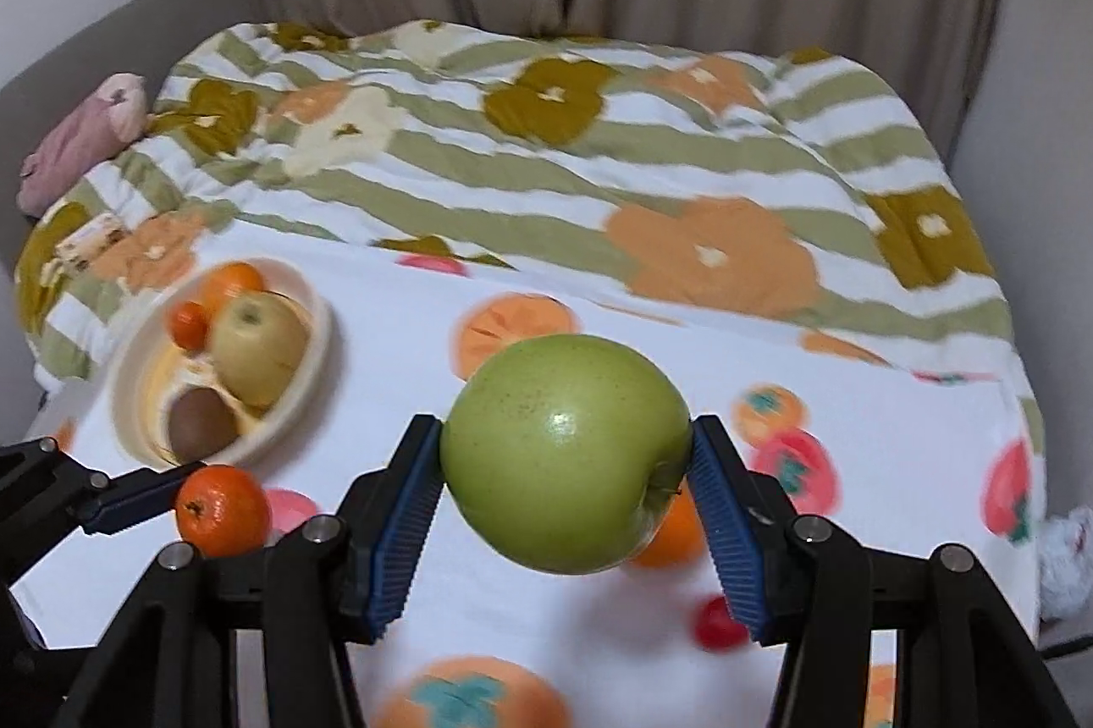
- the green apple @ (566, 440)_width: 5 centimetres
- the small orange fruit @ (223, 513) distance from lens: 14 centimetres
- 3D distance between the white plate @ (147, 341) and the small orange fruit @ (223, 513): 29 centimetres
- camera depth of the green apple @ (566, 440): 9 centimetres
